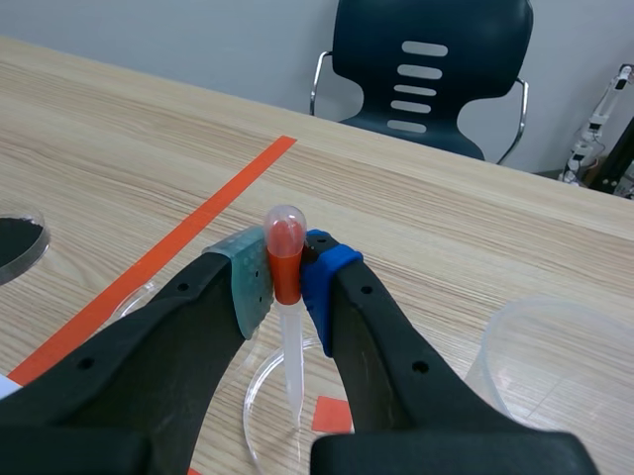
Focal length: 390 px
Prompt: What's the z-distance of the spot at pixel column 220, row 431 from the camera?
Response: The spot at pixel column 220, row 431 lies at roughly 20.4 centimeters from the camera.

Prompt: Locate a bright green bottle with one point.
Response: I can't answer that: there isn't a bright green bottle in the photo.

